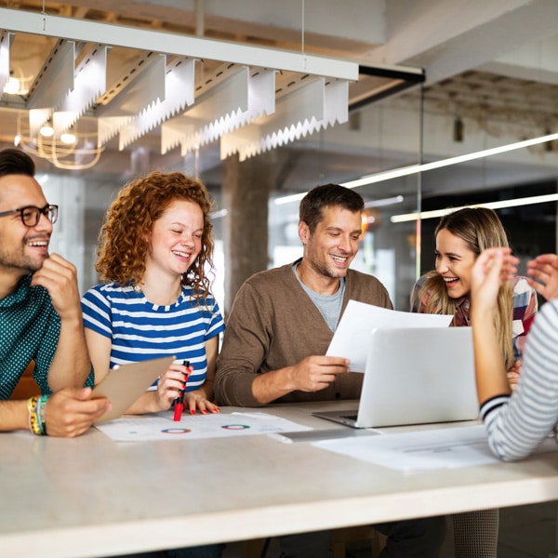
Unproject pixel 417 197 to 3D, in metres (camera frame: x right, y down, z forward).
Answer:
(0.97, -0.57, 5.25)

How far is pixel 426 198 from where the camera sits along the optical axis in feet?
17.1

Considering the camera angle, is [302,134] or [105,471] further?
[302,134]

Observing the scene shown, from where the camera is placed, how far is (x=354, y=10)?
4.70 meters

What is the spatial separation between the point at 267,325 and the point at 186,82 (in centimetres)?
93

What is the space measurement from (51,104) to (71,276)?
4.90 feet

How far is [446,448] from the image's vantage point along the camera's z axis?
1511mm

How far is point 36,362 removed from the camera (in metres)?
2.00

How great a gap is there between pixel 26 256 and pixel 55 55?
48.0 inches

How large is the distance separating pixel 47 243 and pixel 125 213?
1.52 feet

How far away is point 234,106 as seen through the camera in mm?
2812

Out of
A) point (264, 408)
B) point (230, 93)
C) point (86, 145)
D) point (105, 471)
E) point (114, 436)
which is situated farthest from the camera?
point (86, 145)

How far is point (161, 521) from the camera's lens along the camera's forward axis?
40.0 inches

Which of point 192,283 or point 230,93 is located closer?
point 192,283

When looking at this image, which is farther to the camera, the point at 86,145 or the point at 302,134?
the point at 86,145

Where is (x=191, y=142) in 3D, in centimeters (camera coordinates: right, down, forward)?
(-41, -64, 350)

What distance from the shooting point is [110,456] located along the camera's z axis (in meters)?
1.40

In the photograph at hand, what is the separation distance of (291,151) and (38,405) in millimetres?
4146

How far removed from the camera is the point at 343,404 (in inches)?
88.0

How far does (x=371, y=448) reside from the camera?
1.48 m

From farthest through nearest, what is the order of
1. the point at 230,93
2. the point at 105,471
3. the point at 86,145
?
the point at 86,145, the point at 230,93, the point at 105,471

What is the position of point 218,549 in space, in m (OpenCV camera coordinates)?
(-0.14, 0.63, 1.75)

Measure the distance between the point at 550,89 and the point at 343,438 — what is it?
3.34m
